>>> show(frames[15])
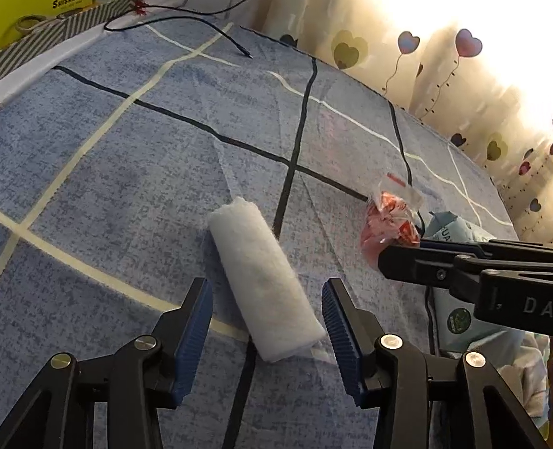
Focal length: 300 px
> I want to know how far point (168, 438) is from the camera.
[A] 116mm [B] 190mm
[A] 116mm
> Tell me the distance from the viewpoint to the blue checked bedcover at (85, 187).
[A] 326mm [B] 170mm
[B] 170mm
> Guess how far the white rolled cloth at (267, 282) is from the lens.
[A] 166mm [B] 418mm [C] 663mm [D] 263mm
[A] 166mm
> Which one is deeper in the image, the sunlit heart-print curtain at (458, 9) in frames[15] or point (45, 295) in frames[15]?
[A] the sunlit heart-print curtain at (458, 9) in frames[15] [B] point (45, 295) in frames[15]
[A] the sunlit heart-print curtain at (458, 9) in frames[15]
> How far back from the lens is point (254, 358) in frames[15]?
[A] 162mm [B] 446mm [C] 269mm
[A] 162mm
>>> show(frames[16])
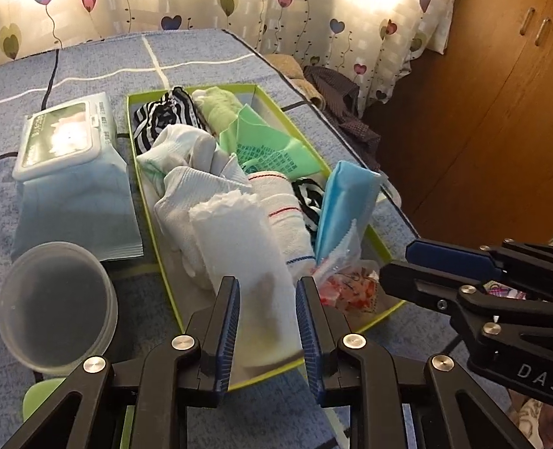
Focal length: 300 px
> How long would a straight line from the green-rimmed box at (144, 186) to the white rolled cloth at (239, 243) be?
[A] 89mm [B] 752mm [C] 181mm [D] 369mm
[A] 89mm
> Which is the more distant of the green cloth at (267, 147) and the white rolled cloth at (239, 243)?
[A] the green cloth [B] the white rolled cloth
[A] the green cloth
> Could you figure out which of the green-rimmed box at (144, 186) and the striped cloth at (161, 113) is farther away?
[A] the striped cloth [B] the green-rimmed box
[A] the striped cloth
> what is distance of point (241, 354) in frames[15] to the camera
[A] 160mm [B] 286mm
[A] 160mm
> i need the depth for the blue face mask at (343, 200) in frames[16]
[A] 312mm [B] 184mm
[B] 184mm
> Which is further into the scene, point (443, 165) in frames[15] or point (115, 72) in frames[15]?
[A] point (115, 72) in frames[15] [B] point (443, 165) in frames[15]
[B] point (443, 165) in frames[15]
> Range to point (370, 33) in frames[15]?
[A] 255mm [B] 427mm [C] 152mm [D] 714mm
[B] 427mm
